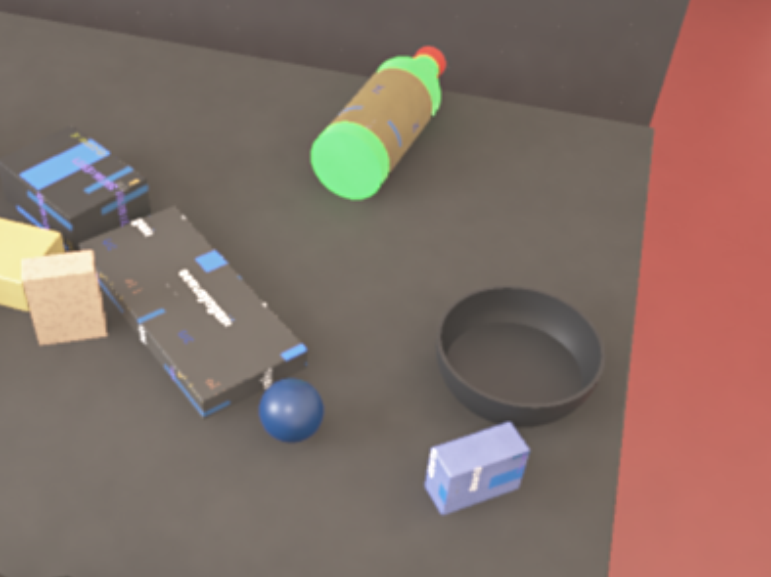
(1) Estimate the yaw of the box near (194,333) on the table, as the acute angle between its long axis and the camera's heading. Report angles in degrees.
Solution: 42°.
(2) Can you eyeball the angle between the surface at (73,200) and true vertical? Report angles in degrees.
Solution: 90°.
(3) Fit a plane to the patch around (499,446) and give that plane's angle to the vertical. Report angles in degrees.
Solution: 88°.
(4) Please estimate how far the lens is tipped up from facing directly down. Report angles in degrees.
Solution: 47°.
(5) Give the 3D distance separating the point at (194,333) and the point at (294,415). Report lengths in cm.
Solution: 11.4 cm.
